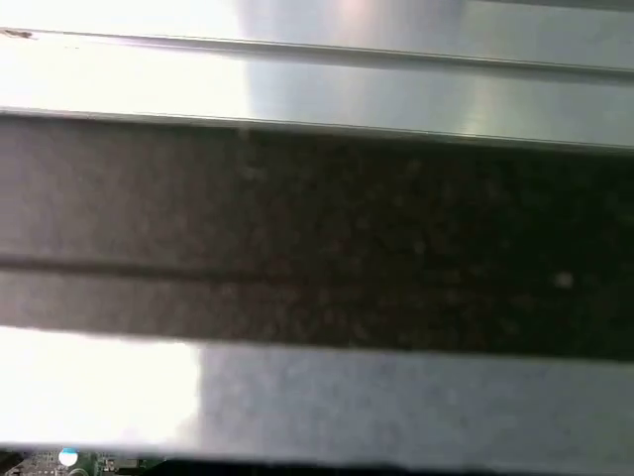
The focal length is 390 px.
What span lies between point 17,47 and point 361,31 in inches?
6.98

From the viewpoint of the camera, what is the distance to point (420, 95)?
0.201 metres

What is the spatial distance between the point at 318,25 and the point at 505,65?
0.099 metres

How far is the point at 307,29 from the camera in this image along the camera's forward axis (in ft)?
0.651

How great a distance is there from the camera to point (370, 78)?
0.200 m

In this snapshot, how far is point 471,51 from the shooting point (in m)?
0.199

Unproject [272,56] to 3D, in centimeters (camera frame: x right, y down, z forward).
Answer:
(-2.3, -9.6, 20.0)

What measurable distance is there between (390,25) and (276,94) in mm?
68

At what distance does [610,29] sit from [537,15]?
0.123 feet

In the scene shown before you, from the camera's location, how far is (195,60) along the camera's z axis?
20.0cm

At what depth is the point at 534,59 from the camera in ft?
0.652

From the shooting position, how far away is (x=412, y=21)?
19.9 centimetres

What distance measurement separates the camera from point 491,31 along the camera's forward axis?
0.199 meters

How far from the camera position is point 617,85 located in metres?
0.200

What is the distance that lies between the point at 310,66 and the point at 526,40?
112 mm

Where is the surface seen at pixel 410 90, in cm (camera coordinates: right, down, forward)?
(4.8, -7.8, 20.1)

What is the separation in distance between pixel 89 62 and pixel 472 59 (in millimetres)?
197

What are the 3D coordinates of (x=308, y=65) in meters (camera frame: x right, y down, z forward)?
(-0.004, -0.091, 0.200)
